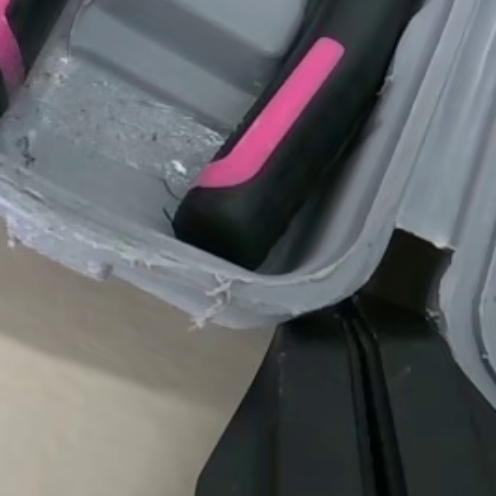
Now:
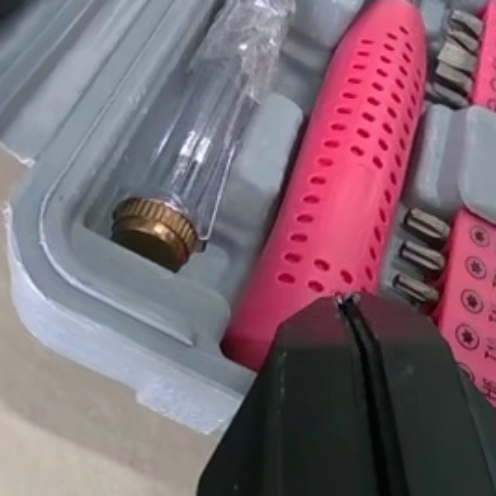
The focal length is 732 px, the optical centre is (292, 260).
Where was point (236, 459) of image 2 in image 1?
on the gripper
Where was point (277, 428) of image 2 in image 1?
on the gripper
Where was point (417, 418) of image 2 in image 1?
on the gripper
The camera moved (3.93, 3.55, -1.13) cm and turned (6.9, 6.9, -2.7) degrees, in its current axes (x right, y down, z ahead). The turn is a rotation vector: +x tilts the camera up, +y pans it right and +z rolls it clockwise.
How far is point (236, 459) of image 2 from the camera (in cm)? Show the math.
Match in image 1: it moves with the camera, so can't triangulate
Depth by eye: about 6.6 cm
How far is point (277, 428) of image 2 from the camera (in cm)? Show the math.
Match in image 1: it moves with the camera, so can't triangulate
Depth by eye: about 6.4 cm
